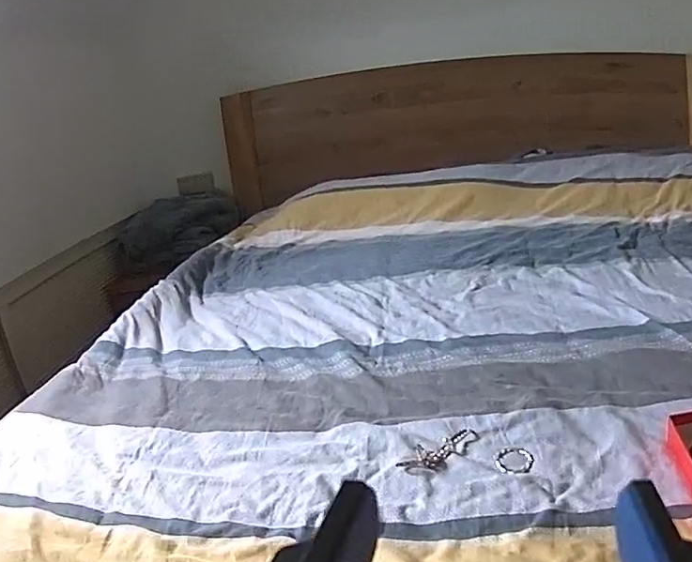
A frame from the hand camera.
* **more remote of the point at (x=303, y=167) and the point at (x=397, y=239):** The point at (x=303, y=167).
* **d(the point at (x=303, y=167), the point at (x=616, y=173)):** 1.13 m.
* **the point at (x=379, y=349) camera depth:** 0.93 m.
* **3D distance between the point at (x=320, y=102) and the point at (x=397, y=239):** 0.82 m.
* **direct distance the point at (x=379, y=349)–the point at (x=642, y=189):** 1.13 m.
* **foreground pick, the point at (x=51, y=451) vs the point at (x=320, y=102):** The point at (x=51, y=451).
